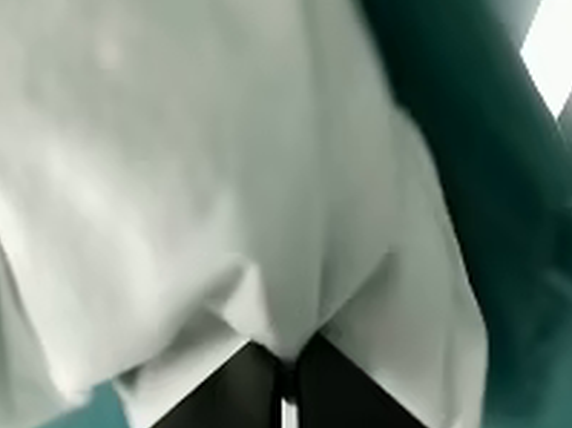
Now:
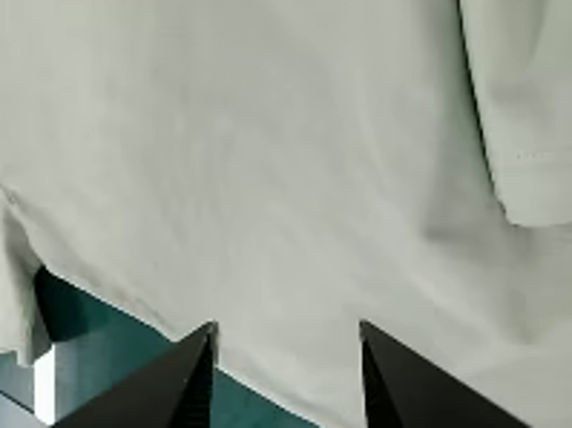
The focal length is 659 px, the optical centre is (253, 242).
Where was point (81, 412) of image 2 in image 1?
on the gripper
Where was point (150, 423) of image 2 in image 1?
on the gripper
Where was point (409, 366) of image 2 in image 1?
on the gripper
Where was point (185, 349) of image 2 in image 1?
on the gripper
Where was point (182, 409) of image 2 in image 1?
on the gripper
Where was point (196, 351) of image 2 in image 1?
on the gripper
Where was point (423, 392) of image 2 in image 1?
on the gripper
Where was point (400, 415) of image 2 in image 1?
on the gripper
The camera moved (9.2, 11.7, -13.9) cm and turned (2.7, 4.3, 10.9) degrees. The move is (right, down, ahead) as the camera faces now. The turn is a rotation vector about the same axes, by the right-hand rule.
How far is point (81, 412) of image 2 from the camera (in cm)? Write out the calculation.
Same point in image 1: it moves with the camera, so can't triangulate
Depth by eye ≈ 11.7 cm
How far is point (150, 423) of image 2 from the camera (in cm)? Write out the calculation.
Same point in image 1: it moves with the camera, so can't triangulate
Depth by eye ≈ 11.4 cm
